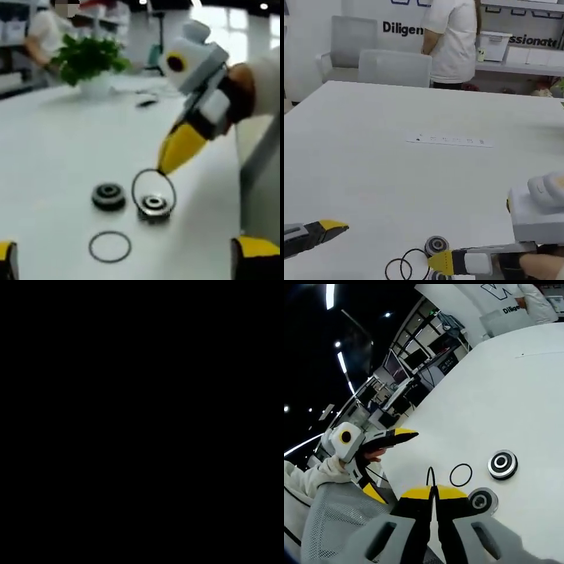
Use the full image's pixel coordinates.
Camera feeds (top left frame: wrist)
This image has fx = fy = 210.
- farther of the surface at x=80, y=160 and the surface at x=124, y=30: the surface at x=124, y=30
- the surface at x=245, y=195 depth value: 12.6 inches
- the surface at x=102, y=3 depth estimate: 144.0 inches
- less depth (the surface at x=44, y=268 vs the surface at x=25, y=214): the surface at x=44, y=268
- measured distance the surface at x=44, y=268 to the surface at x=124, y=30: 197.8 inches
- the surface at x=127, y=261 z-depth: 7.0 inches
